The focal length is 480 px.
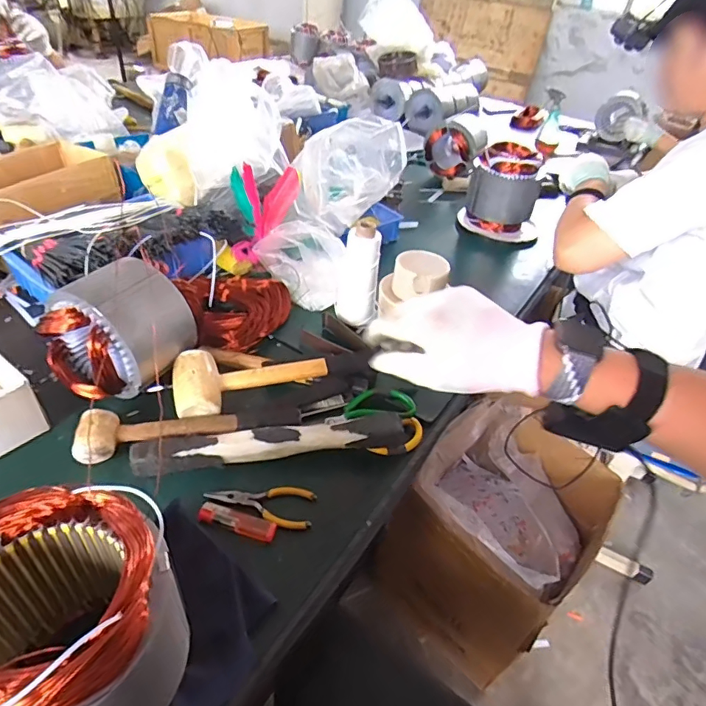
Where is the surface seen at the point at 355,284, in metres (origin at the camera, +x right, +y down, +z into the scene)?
(0.004, -0.112, 0.792)

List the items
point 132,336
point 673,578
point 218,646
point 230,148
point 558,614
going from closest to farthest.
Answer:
1. point 218,646
2. point 132,336
3. point 230,148
4. point 558,614
5. point 673,578

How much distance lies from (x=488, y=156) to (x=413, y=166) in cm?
56.3

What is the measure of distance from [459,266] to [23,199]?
0.941 metres

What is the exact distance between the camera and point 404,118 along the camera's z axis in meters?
1.896

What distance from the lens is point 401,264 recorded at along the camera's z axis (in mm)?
701

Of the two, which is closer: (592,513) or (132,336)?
(132,336)

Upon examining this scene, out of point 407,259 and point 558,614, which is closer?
point 407,259

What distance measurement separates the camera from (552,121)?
1938 millimetres

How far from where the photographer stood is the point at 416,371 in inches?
15.88

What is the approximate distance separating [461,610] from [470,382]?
824 millimetres

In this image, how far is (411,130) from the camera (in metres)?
1.909

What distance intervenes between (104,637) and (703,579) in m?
1.692

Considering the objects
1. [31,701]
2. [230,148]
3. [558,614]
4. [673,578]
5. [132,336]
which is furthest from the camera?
[673,578]

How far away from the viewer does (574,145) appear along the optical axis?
6.985 feet

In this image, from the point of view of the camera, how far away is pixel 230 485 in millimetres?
569

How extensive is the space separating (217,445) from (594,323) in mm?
925

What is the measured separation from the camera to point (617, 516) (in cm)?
146.5

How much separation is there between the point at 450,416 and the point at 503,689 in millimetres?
856

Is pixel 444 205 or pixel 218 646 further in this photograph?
pixel 444 205

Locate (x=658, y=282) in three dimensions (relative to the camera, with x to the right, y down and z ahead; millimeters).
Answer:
(627, -145, 987)

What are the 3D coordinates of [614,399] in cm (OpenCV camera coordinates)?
(19.3, 3.4, 35.3)

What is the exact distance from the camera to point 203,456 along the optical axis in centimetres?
56.6
